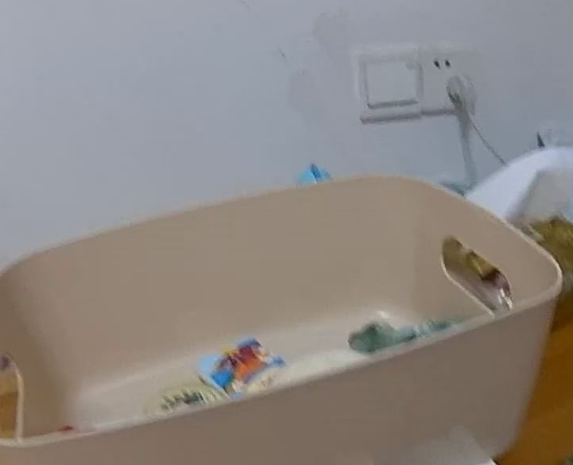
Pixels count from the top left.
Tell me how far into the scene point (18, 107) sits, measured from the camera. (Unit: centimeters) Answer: 55.6 cm
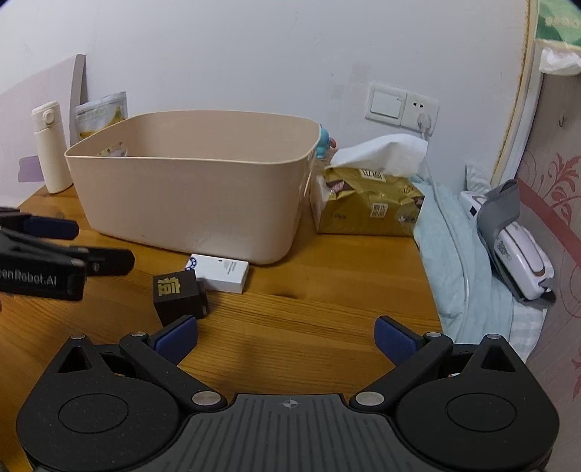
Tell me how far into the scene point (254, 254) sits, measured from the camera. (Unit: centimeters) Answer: 26.1 cm
